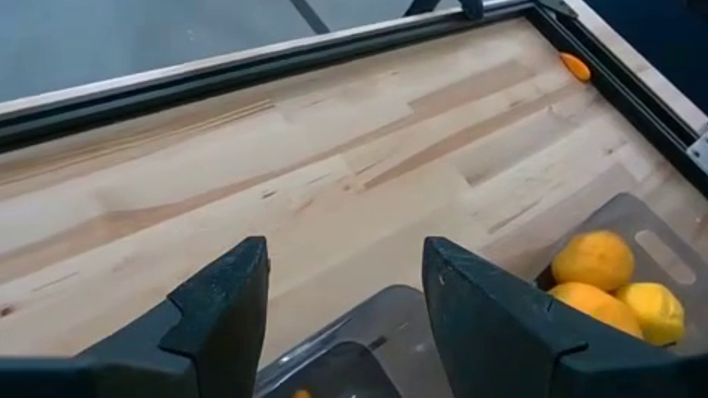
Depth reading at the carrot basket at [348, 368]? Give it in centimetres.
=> about 34.8 cm
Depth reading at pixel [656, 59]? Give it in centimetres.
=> about 151.8 cm
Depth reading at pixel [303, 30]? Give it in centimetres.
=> about 193.6 cm
